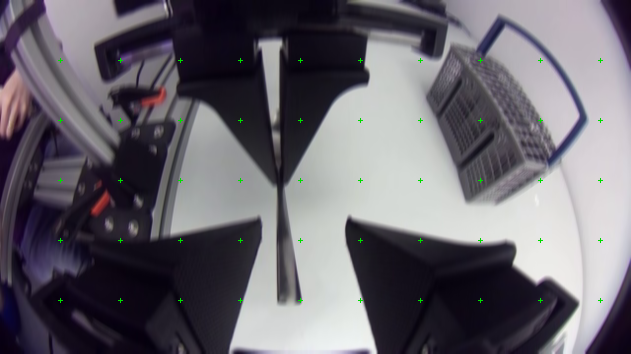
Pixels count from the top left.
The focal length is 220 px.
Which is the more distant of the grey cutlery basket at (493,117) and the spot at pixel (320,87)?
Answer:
The grey cutlery basket at (493,117).
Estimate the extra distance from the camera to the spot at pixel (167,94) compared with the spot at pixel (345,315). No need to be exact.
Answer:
0.09 m.
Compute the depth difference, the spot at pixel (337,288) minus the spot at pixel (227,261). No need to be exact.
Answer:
0.13 m.
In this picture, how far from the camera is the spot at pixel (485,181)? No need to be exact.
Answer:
0.22 m.
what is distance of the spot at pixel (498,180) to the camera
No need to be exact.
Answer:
0.19 m.
